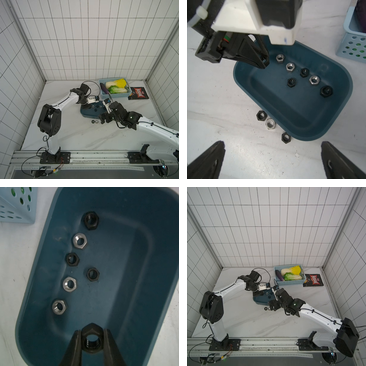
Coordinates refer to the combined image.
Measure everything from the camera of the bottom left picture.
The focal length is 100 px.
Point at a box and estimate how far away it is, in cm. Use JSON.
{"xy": [174, 264], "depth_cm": 11.8}
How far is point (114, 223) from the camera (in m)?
0.169
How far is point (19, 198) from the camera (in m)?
0.134
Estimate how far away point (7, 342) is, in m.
0.191
